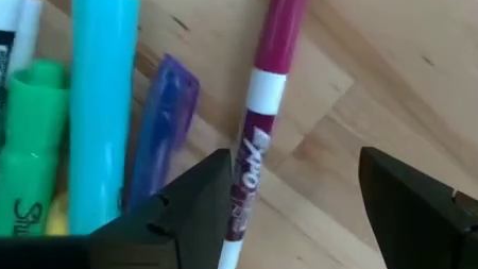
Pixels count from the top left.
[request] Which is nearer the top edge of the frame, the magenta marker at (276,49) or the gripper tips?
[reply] The magenta marker at (276,49) is nearer the top of the frame than the gripper tips.
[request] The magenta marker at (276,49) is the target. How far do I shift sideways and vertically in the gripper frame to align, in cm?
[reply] The gripper should go 0.7 cm left and 3.3 cm up.
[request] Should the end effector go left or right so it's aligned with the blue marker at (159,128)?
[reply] I'd say left.
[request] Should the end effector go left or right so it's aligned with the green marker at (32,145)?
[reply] I'd say left.
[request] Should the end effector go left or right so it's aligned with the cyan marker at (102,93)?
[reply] I'd say left.
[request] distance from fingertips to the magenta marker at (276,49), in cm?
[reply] 3.6 cm away.
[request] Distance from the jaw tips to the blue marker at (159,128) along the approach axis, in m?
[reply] 0.005 m from the fingertips.
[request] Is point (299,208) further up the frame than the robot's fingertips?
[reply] No.
